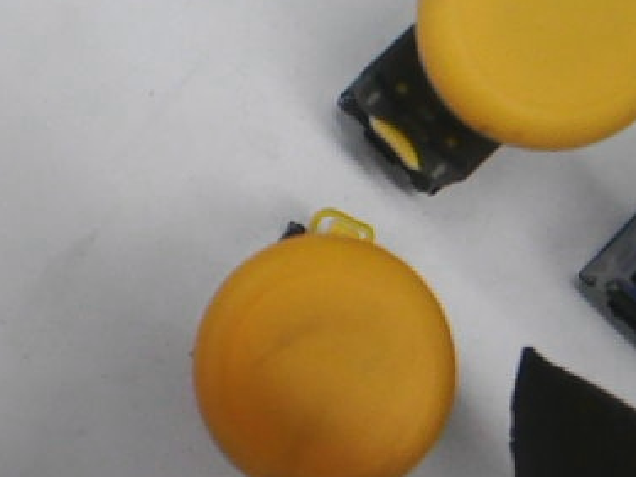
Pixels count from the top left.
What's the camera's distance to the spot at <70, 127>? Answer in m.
The depth is 0.187 m.
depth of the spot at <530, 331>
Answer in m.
It's 0.200 m away.
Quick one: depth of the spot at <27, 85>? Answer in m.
Looks like 0.186 m.
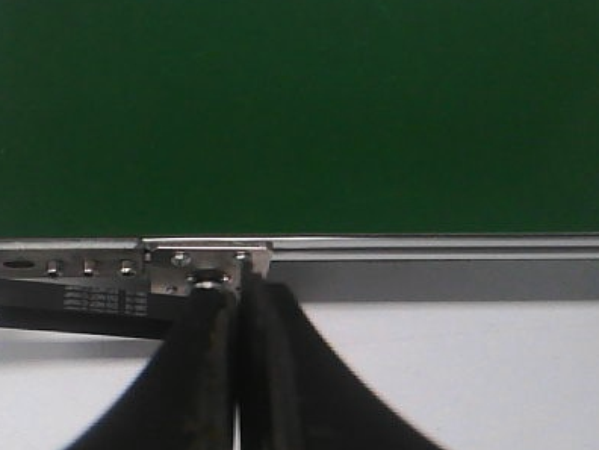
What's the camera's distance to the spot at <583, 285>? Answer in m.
The depth is 0.380 m.
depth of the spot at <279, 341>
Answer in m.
It's 0.096 m away.
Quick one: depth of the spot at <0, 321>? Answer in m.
Looks like 0.283 m.
